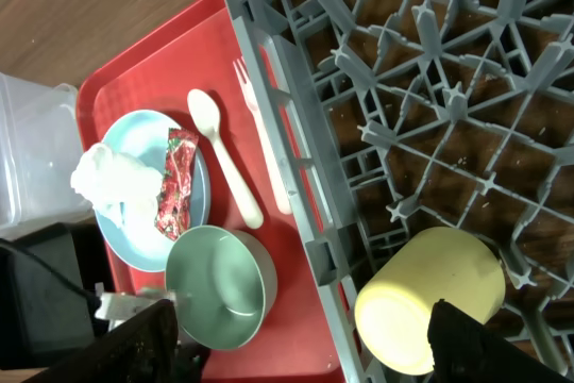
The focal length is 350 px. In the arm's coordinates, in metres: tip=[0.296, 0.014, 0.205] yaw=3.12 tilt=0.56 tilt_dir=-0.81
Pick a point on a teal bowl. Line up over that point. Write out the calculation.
Teal bowl: at (216, 287)
Spot straight below the gripper: (404, 225)
Error right in the picture ≈ -0.199 m
Error up in the picture ≈ -0.083 m
Picture right, in the arm's axes = (cos(yaw), sin(yaw)) = (cos(3.12), sin(3.12)) = (-1.000, 0.022)
Picture up, in the arm's axes = (-sin(yaw), cos(yaw)) = (-0.022, -1.000)
Move = error right × picture right + error up × picture up = -0.199 × (-1.000, 0.022) + (-0.083) × (-0.022, -1.000) = (0.201, 0.079) m
Target = tip + move = (0.296, 0.014) + (0.201, 0.079) = (0.497, 0.093) m
Length of the move = √(0.201² + 0.079²) = 0.216 m
Lined up before moving (within 0.02 m)? 0.216 ≥ 0.02, so no
